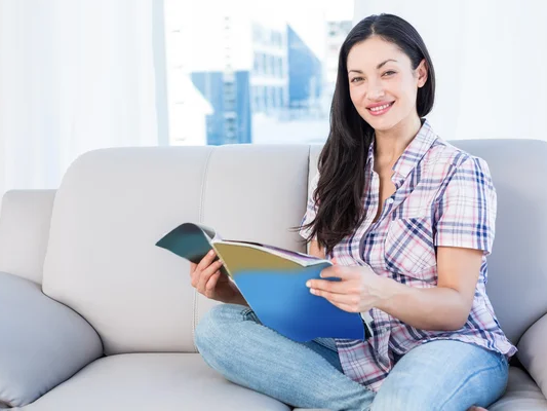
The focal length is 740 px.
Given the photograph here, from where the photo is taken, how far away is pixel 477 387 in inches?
56.0

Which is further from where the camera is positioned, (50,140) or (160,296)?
(50,140)

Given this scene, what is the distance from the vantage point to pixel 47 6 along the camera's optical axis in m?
3.10

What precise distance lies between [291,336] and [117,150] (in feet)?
2.84

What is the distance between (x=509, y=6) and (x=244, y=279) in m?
1.74

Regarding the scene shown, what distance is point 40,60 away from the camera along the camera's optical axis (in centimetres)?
312

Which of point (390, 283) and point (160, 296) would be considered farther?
point (160, 296)

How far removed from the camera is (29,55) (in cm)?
312

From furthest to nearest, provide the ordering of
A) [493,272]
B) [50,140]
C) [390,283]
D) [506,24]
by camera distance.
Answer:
[50,140]
[506,24]
[493,272]
[390,283]

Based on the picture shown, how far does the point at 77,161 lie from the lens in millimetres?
2137

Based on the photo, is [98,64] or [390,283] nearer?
[390,283]

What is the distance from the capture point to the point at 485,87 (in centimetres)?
264

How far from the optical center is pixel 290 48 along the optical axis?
11.4ft

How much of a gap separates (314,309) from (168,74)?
203cm

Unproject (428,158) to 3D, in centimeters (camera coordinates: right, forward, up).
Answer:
(35, 165, 10)

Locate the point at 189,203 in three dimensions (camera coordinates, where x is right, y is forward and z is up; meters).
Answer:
(-0.22, 1.99, 0.00)

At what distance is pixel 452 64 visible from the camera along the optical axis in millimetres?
2646

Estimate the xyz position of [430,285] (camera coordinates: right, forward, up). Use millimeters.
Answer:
(335, 1581, -170)

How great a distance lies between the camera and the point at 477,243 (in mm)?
1489

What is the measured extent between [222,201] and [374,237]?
19.3 inches

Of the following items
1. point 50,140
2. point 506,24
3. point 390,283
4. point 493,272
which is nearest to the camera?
point 390,283

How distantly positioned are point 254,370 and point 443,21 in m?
1.60

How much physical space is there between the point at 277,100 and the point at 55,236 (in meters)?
1.73
